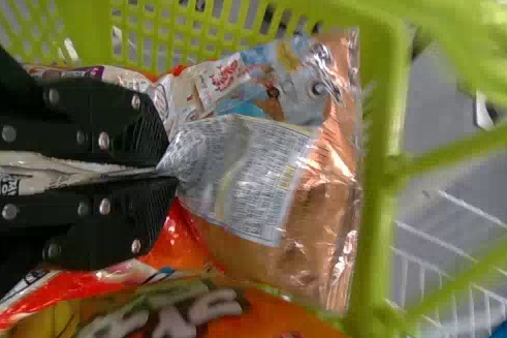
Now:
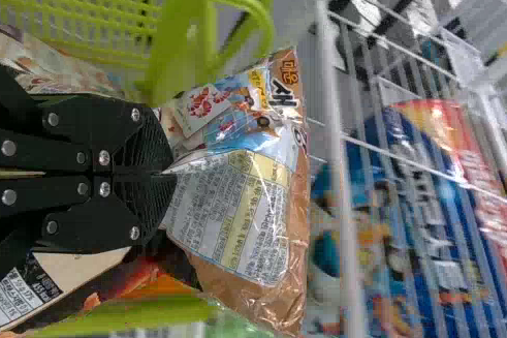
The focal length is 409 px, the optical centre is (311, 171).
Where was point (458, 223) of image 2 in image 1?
out of view
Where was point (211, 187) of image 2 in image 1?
moved
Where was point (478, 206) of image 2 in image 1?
out of view
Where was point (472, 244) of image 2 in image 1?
out of view
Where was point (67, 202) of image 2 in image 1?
on the gripper
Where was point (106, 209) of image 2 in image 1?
on the gripper
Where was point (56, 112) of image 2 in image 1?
on the gripper
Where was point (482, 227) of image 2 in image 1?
out of view
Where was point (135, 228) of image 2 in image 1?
on the gripper
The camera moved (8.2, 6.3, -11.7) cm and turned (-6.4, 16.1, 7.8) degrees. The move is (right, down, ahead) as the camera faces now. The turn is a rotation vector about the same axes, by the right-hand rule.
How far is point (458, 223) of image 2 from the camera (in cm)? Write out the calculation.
Match in image 1: out of view, so can't triangulate
Estimated depth: about 41.1 cm
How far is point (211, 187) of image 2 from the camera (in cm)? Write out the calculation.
Match in image 1: it moved, so can't triangulate
Estimated depth: about 18.5 cm
